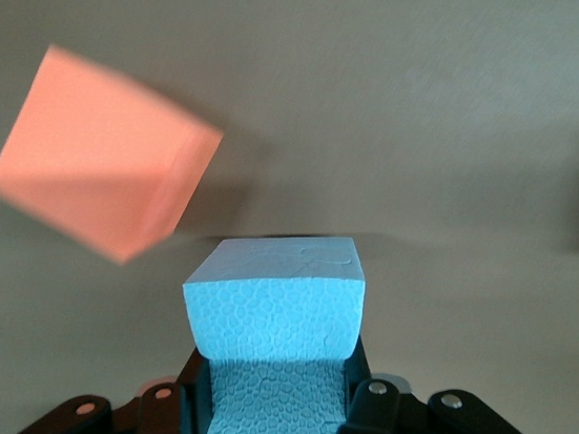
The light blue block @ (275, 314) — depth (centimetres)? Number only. 13
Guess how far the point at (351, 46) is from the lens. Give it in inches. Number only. 8
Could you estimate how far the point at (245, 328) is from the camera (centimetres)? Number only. 13
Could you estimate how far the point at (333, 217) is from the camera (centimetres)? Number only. 22
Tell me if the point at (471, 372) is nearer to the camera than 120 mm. no
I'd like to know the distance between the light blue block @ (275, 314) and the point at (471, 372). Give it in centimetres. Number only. 16
